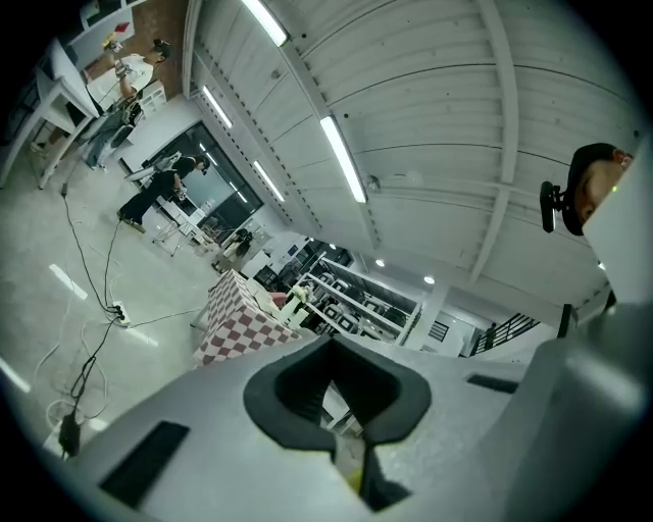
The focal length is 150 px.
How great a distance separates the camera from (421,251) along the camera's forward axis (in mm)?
2637

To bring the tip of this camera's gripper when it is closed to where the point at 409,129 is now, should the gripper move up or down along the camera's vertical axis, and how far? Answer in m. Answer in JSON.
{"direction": "up", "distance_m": 1.473}

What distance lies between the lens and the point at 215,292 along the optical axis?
1359 millimetres

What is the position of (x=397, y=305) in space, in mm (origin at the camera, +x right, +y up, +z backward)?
(1159, -769, -2412)

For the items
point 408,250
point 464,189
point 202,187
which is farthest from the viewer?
point 202,187

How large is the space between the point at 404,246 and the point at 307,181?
2.557 metres

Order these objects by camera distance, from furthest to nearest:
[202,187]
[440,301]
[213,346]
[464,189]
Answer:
[202,187] > [440,301] > [464,189] > [213,346]

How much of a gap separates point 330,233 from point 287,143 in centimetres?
267.6

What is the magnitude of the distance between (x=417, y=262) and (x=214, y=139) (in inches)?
262.62

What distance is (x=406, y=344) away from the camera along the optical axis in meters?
1.935

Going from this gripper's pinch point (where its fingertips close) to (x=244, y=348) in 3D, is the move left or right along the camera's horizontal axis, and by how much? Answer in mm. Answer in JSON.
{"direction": "left", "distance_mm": 598}

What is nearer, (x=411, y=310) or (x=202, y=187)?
(x=411, y=310)

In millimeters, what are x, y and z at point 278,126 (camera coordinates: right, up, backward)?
(-978, 2586, -2361)

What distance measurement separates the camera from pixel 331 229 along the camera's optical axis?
4.453 m

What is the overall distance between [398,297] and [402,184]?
1633 millimetres

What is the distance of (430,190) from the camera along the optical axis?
5.501ft

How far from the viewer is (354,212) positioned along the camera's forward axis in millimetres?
3129

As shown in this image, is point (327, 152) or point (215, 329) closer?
point (215, 329)

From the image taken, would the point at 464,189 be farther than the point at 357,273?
No

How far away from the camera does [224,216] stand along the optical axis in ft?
14.618

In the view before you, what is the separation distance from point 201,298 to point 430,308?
3.618m

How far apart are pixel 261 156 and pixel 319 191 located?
2057mm

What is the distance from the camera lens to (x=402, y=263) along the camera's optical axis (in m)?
2.918

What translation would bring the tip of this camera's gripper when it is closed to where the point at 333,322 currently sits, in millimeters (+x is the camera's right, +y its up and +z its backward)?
(61, -879, -2072)

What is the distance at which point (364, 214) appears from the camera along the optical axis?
9.014 ft

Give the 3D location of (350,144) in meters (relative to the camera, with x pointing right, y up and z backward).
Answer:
(0.314, 1.660, -1.894)

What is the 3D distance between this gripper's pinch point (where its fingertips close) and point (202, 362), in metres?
1.235
